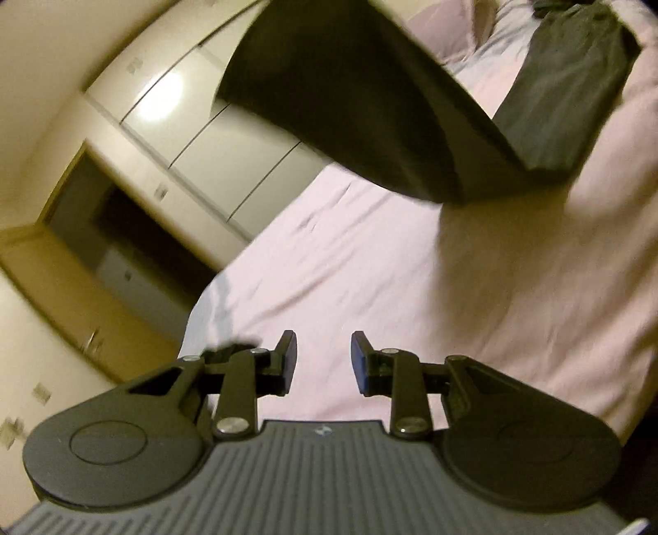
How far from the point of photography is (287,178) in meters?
2.240

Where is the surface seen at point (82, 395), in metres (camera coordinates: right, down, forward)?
(-1.419, 0.764, 1.238)

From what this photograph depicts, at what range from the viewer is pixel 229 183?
6.979ft

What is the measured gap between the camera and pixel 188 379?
0.261ft

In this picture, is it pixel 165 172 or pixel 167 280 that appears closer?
pixel 165 172

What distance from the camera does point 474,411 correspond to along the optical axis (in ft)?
0.199

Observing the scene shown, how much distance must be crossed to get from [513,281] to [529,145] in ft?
0.596

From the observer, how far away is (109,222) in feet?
8.102

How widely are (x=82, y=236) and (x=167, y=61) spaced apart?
1.862 metres

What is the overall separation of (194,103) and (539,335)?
2491 mm

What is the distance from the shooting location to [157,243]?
267.6cm

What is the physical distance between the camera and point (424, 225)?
0.373 m

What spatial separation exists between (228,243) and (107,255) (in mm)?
1514

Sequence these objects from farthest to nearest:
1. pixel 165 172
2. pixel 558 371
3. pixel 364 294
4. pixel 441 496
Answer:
1. pixel 165 172
2. pixel 364 294
3. pixel 558 371
4. pixel 441 496

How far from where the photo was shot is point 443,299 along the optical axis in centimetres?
26.2

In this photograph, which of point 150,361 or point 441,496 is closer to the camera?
point 441,496

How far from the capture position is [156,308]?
2.741 metres

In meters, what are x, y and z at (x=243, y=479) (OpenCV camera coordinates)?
(-0.015, 0.040, 0.045)

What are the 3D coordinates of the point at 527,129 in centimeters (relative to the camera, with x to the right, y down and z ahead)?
(25.4, -17.1, 29.5)

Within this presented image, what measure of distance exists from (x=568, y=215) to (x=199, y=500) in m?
0.283

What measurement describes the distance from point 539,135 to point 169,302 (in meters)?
3.143

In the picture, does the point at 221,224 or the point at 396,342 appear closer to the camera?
the point at 396,342

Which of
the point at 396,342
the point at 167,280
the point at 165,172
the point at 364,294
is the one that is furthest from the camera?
the point at 167,280
